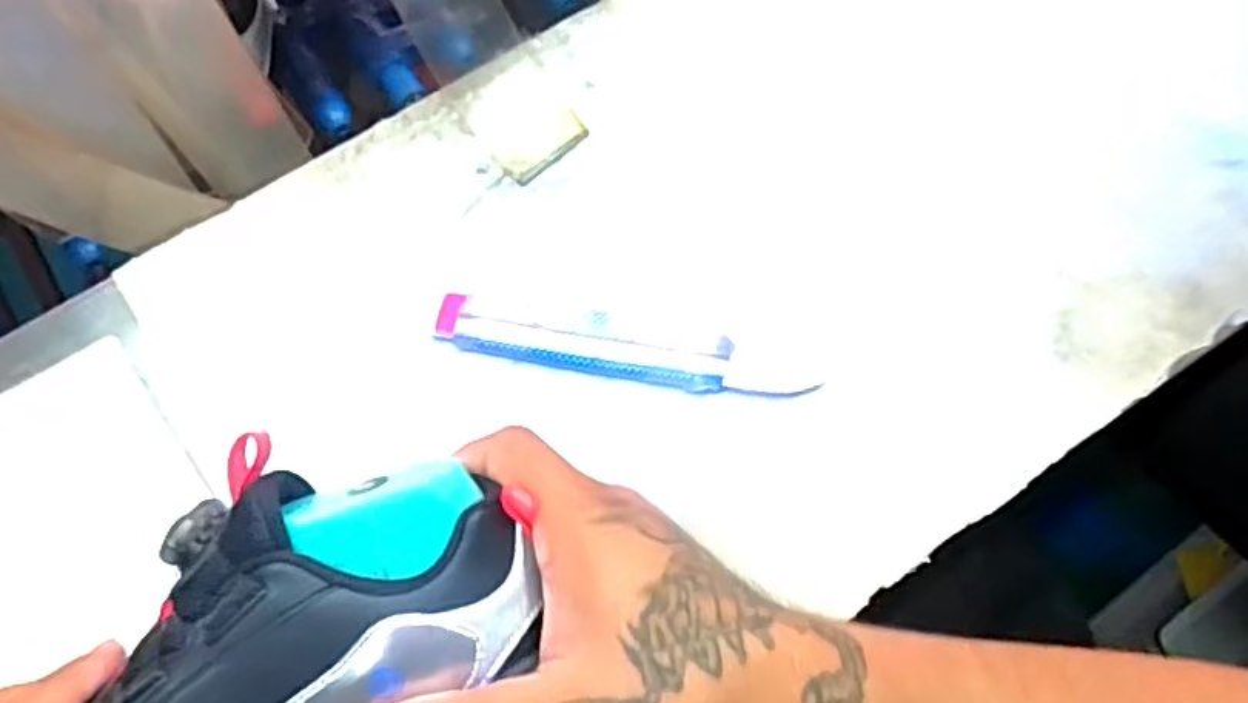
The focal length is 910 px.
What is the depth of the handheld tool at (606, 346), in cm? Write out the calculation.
Edge pixels: (437, 315), (823, 384)
Real size parallel to the image plane ≈ 16.9 cm
Apparent size = √((823 − 437)² + (384 − 315)²) = 392 px
Distance from the camera = focal length × real size ÷ apparent size = 910 × 16.9 ÷ 392 = 39.2 cm
